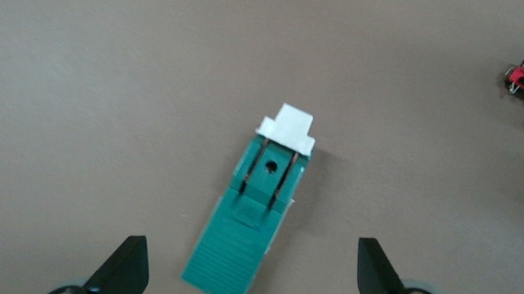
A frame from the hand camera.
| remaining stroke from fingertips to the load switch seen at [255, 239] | 7.5 cm |
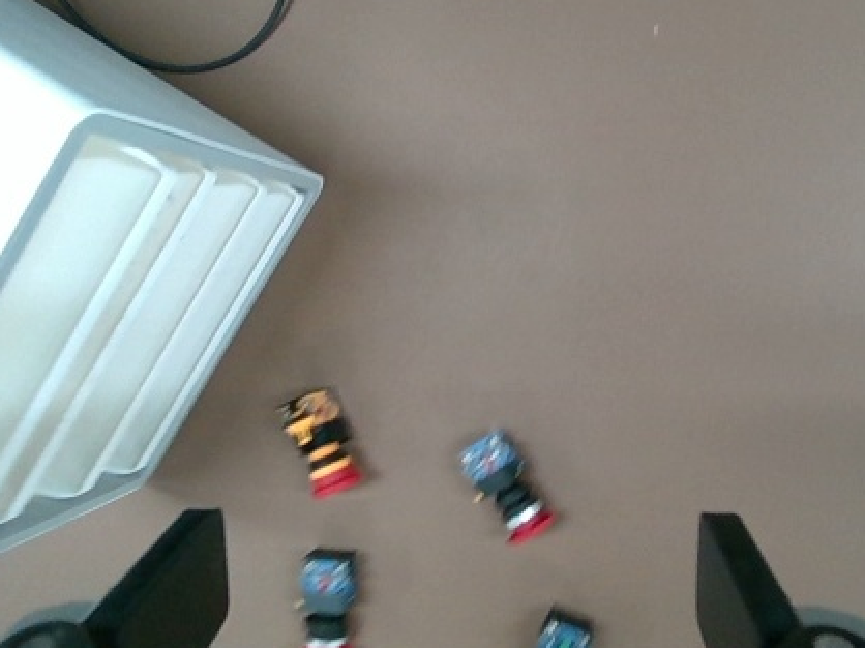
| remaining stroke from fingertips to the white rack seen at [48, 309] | 23.9 cm |
